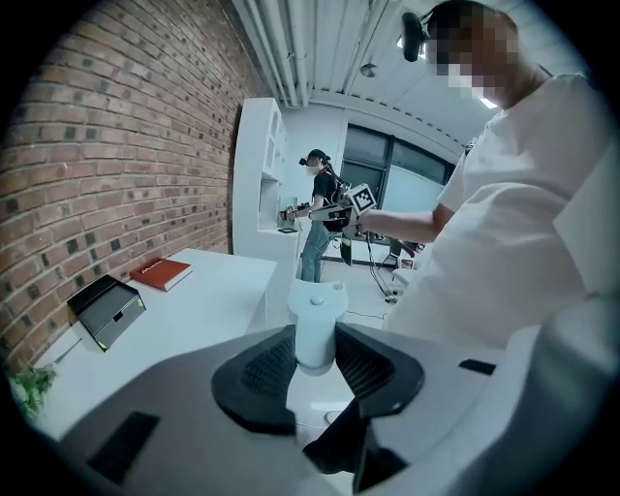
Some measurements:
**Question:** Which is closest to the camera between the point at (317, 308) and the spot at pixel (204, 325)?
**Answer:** The point at (317, 308).

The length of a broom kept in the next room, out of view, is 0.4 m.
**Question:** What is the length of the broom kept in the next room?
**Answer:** 0.4 m

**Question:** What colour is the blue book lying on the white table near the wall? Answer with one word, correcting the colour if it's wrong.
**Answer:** Red

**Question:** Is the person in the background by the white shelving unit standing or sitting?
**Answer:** Standing

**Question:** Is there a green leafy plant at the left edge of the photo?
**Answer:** Yes, there is

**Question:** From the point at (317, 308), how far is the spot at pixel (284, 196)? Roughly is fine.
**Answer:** Approximately 2370 millimeters.

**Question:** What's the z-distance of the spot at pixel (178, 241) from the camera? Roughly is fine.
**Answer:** Approximately 682 millimeters.

